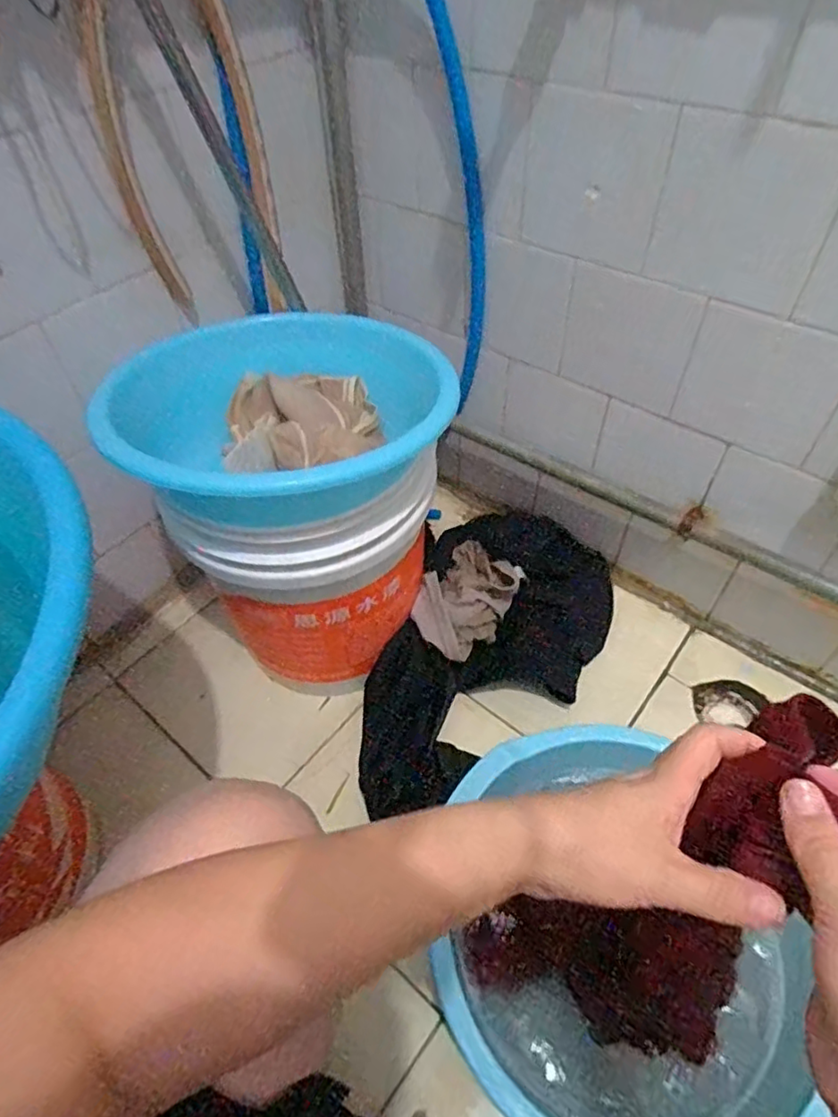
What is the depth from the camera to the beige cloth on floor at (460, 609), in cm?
83.5
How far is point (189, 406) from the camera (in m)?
0.572
